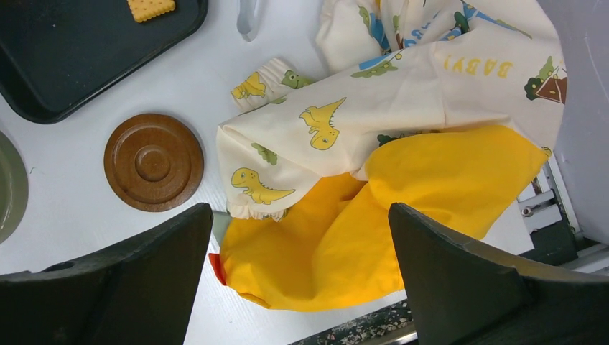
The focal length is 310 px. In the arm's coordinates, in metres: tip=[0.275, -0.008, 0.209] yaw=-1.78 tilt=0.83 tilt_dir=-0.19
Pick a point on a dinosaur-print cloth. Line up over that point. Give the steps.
Dinosaur-print cloth: at (338, 121)
Where the gripper would land: (304, 182)
Gap right in the image ~ 0.028 m
Gap up in the image ~ 0.052 m
Image right, in the arm's axes = (cos(yaw), sin(yaw)) = (cos(-1.78), sin(-1.78)) = (-0.208, -0.978)
Image up, in the arm's axes = (-sin(yaw), cos(yaw)) = (0.978, -0.208)
Move = gap right * image right + gap up * image up = 0.028 * (-0.208, -0.978) + 0.052 * (0.978, -0.208) = (0.045, -0.038) m
Goal = tip + move = (0.275, -0.008) + (0.045, -0.038) = (0.320, -0.046) m
Distance to move = sqrt(0.045**2 + (-0.038)**2) = 0.059 m
Already lined up (within 0.02 m)? 0.059 >= 0.02, so no
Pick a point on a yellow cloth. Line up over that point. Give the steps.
Yellow cloth: at (445, 177)
Where the gripper would land: (304, 182)
Gap right in the image ~ 0.106 m
Gap up in the image ~ 0.009 m
Image right, in the arm's axes = (cos(yaw), sin(yaw)) = (cos(-1.78), sin(-1.78)) = (-0.208, -0.978)
Image up, in the arm's axes = (-sin(yaw), cos(yaw)) = (0.978, -0.208)
Move = gap right * image right + gap up * image up = 0.106 * (-0.208, -0.978) + 0.009 * (0.978, -0.208) = (-0.013, -0.106) m
Goal = tip + move = (0.275, -0.008) + (-0.013, -0.106) = (0.262, -0.114) m
Distance to move = sqrt((-0.013)**2 + (-0.106)**2) = 0.107 m
Already lined up (within 0.02 m)? 0.107 >= 0.02, so no
